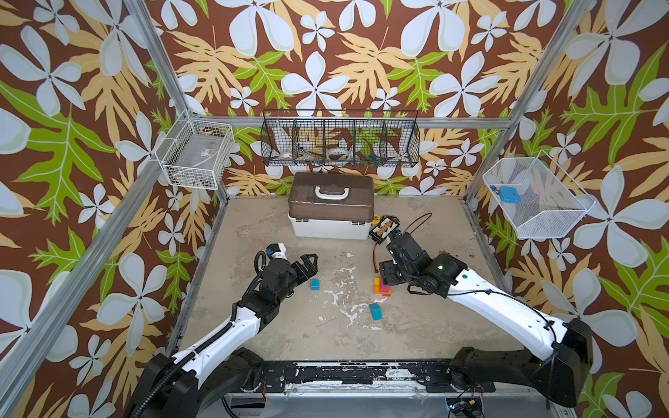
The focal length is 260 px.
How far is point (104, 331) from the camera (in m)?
0.607
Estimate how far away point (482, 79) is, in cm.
84.9
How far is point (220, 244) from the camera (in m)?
1.082
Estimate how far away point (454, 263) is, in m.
0.539
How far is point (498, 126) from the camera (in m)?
0.959
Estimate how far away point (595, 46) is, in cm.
66.3
